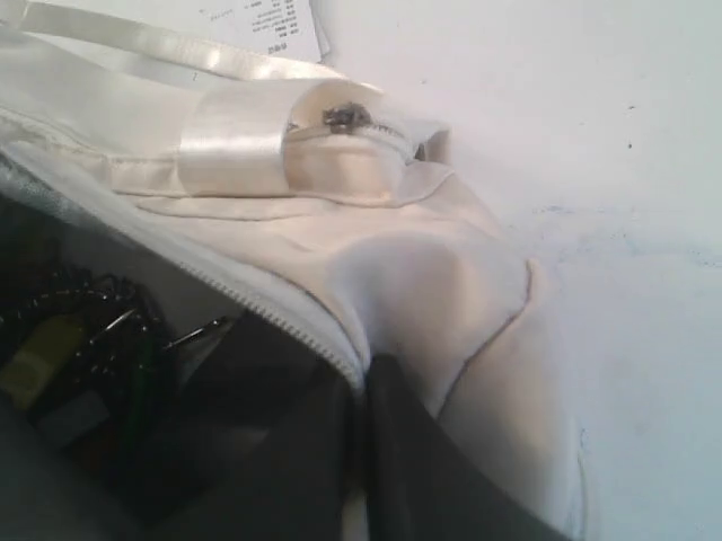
(1) Could you estimate how far the key tags located at (137, 373) is from the camera? In mm, please.
Solution: Approx. 235 mm.
(2) Pixel (555, 86) is how far from the camera? In mm, please.
Solution: Approx. 314 mm.
(3) At what distance from the camera does pixel (373, 79) appear? In mm, please.
Solution: Approx. 332 mm.
(4) How much farther into the scene does pixel (558, 280) lie than pixel (137, 400)? In mm, please.
Solution: Approx. 54 mm.
(5) Please tell me the depth of pixel (454, 56) as seen from the camera. In mm, please.
Solution: Approx. 329 mm.
